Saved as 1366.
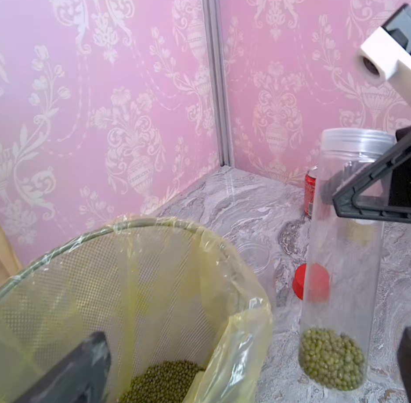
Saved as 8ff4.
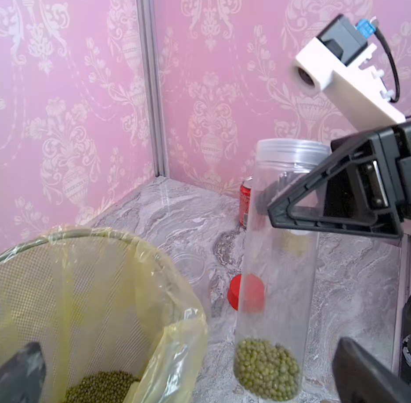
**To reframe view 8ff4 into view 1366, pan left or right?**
left

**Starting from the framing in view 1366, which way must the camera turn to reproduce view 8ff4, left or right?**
right

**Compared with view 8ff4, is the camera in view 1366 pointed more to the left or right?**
left

